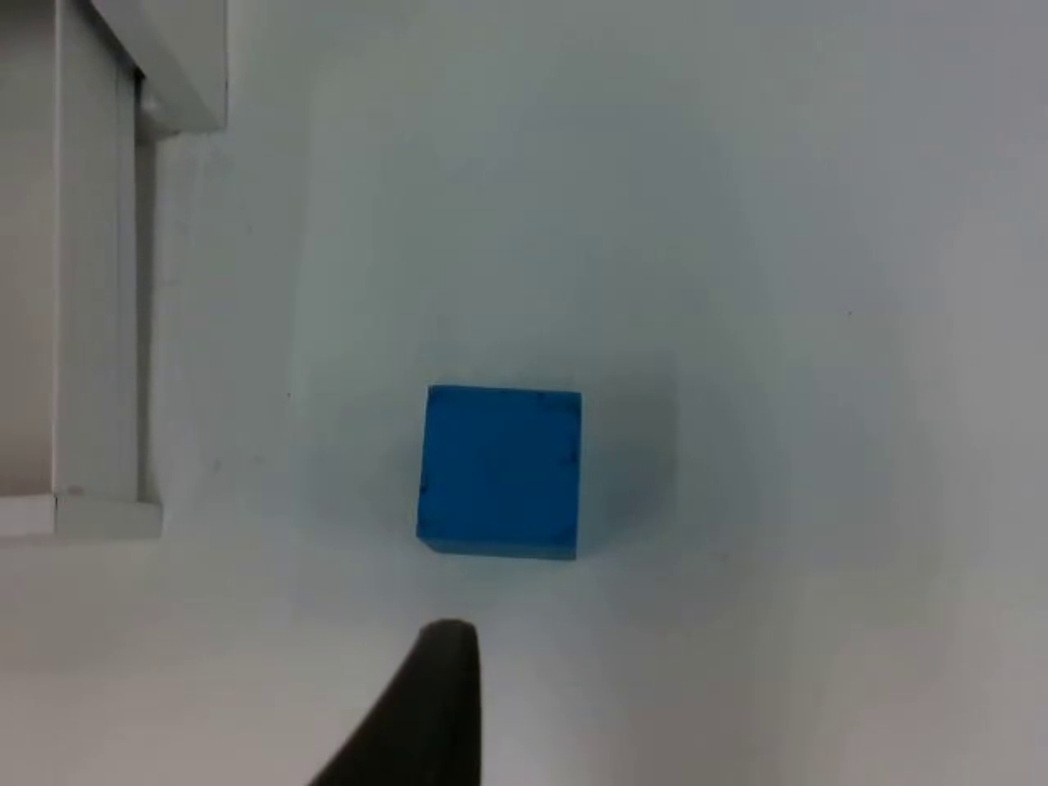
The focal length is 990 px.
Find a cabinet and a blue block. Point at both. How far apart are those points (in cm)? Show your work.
Cabinet: pixel (99, 328), depth ~ 34.2 cm
Blue block: pixel (500, 472), depth ~ 31.2 cm
Offset in the image plane ~ 14.5 cm
Depth offset = 34.2 - 31.2 = 3.0 cm
Straight-line distance = sqrt(offset in the image plane**2 + depth offset**2) = sqrt(14.5**2 + 3.0**2) = 14.8 cm
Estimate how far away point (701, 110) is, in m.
0.398
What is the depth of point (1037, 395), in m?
0.360
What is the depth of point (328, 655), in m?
0.351
